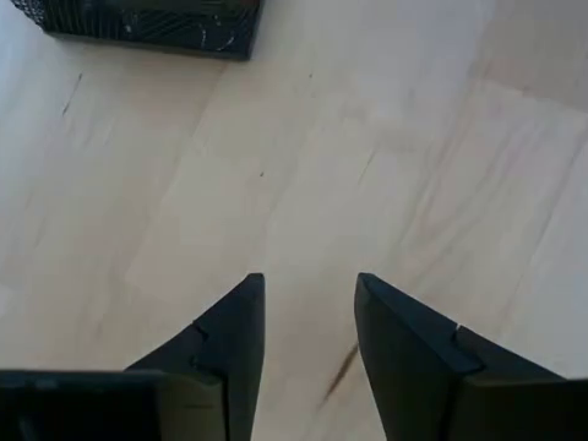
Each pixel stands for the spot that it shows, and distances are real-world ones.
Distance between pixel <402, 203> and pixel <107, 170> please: 129 millimetres
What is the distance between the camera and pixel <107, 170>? 173 millimetres
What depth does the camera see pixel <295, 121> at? 170 millimetres
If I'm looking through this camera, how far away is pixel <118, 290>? 164 millimetres
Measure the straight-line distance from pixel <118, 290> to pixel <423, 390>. 136 millimetres
